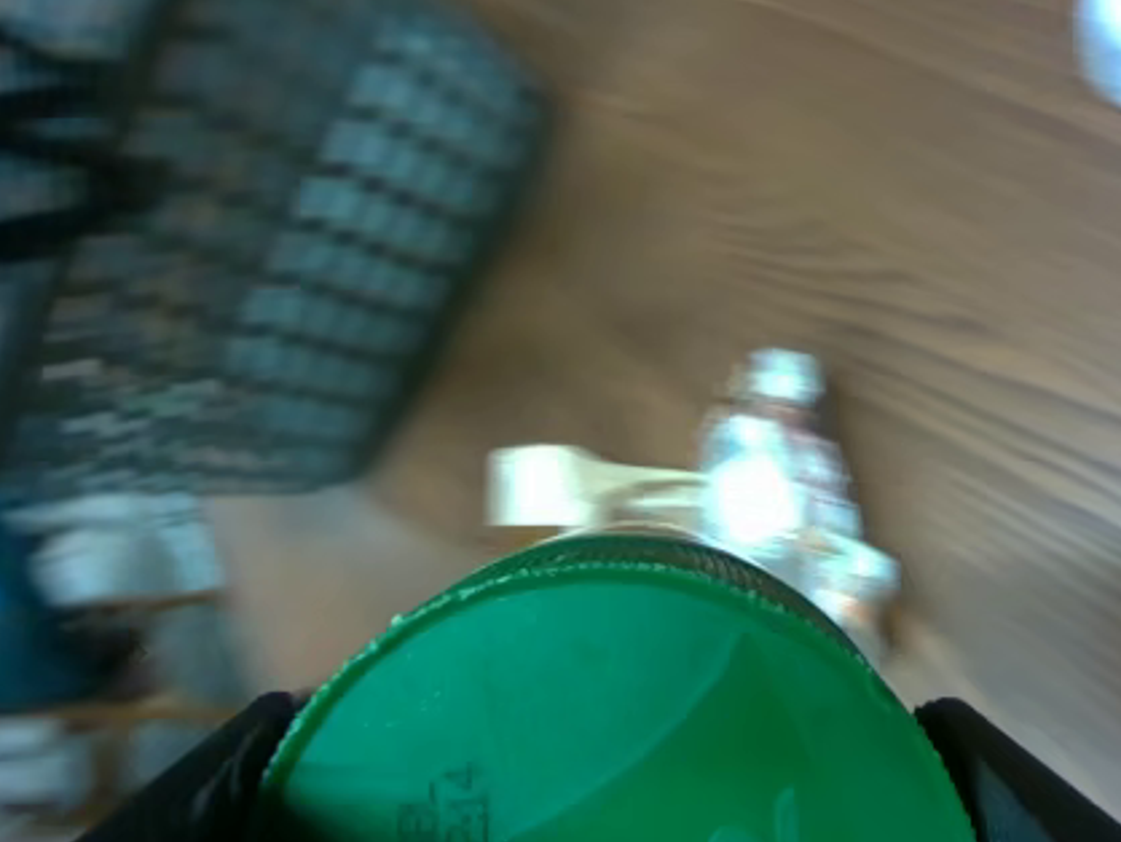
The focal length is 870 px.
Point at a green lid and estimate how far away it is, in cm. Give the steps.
Location: (610, 738)
Edge pixels: (296, 724), (915, 724)
Size in pixels = 915 - 296 = 619 px
Real size: about 5.3 cm
Depth = focal length * real size / size in pixels = 870 * 5.3 / 619 = 7.4 cm
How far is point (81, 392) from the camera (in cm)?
47.9
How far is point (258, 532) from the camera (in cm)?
76.1
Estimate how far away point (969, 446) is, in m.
0.380
